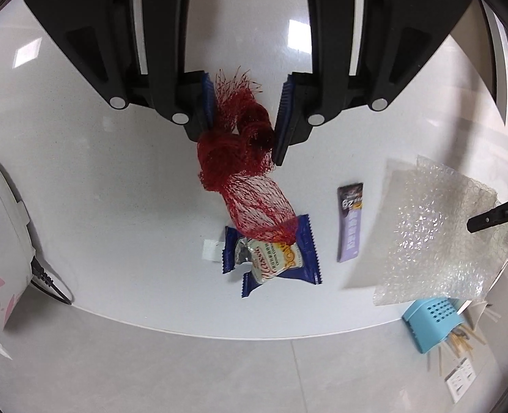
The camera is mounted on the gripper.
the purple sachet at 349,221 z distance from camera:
0.21 m.
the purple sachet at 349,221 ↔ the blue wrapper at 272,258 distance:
0.09 m.
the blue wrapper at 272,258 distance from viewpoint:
0.18 m.
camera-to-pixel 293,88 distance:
0.07 m.
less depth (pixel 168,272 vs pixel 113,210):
Pixel 113,210.
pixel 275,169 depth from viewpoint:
0.18 m.
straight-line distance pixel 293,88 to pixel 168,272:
0.23 m.
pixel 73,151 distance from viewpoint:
0.14 m.
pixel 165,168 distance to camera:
0.17 m.
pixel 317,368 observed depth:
0.27 m.
